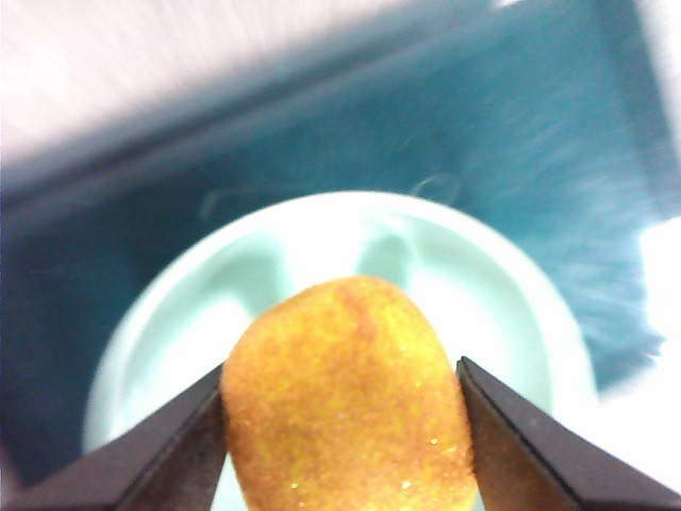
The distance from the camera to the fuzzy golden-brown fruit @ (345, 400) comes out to 102 mm.
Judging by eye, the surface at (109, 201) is 161 mm from the camera.
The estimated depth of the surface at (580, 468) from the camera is 74 mm.
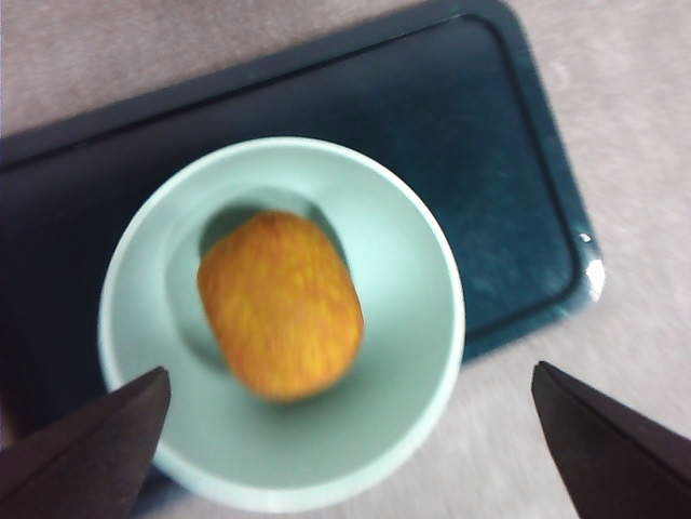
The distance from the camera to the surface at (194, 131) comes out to 217 mm.
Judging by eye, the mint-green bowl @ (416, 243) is 190 mm from the camera.
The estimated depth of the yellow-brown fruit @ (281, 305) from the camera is 176 mm.
